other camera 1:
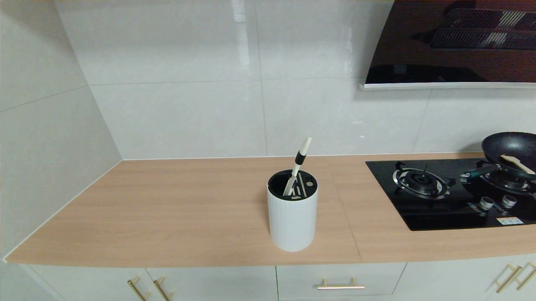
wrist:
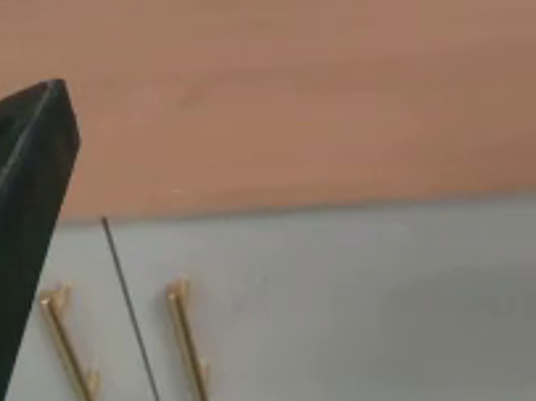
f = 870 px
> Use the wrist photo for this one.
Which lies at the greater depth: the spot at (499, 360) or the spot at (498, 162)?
The spot at (499, 360) is deeper.
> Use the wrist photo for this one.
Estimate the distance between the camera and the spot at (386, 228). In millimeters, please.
529 millimetres.
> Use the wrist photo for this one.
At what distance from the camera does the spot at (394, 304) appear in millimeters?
It's 587 millimetres away.
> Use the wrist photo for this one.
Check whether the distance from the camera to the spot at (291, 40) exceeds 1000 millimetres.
No.
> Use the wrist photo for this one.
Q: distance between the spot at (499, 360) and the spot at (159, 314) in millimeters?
Somewhere around 253 millimetres.
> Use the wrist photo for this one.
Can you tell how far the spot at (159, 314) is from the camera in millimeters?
Roughly 595 millimetres.
